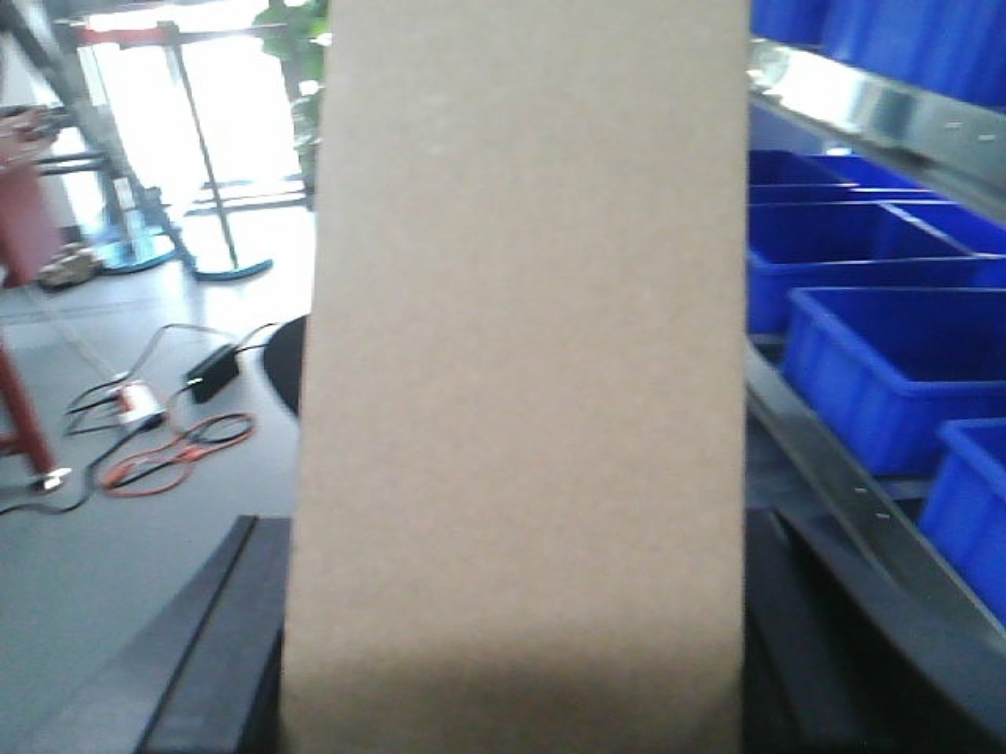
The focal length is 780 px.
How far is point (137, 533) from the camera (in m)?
1.741
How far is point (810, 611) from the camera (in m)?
0.086
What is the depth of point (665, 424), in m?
0.081
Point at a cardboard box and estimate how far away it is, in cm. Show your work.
Position in the image: (519, 347)
Edges: (305, 374), (742, 379)
Size in the image = √((742 − 305)² + (379 − 374)²) = 437 px
Physical size ≈ 4.6 cm
Depth = focal length × physical size / size in the image = 780 × 4.6 / 437 = 8.2 cm
